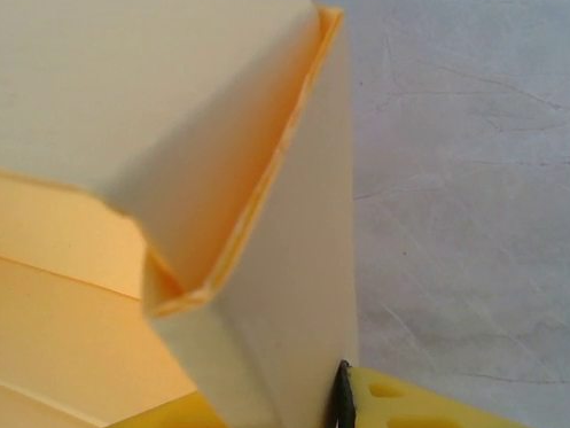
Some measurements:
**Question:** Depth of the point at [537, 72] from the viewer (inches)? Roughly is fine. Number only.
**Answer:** 7

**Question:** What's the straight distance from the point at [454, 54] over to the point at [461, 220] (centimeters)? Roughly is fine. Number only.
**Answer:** 7

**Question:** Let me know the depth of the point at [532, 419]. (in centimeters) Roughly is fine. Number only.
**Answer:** 14

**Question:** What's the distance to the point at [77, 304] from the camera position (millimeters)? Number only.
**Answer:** 150

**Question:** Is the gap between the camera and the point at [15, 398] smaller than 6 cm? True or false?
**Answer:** false

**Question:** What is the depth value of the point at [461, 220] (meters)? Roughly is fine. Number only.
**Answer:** 0.16

